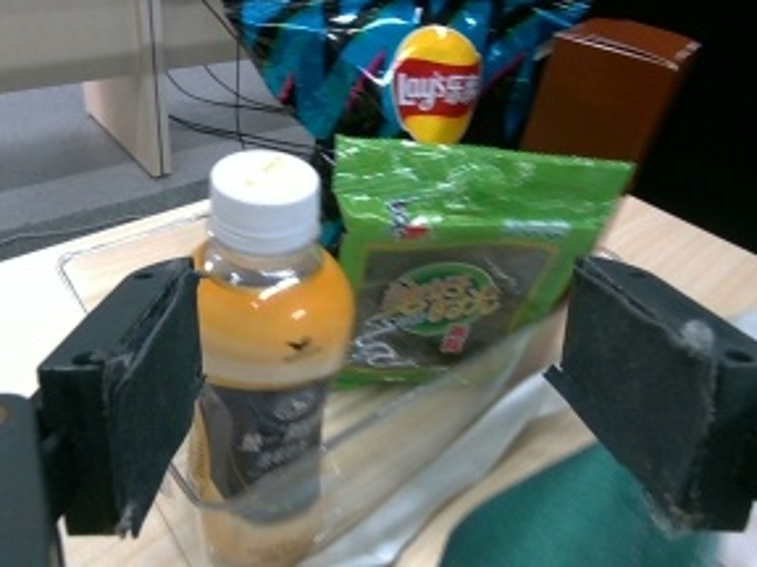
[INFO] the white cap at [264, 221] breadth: 3 cm
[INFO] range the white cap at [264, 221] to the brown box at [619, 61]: 17 cm
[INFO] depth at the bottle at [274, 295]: 16 cm
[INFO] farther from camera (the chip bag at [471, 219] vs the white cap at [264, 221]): the chip bag
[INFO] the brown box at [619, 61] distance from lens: 23 cm
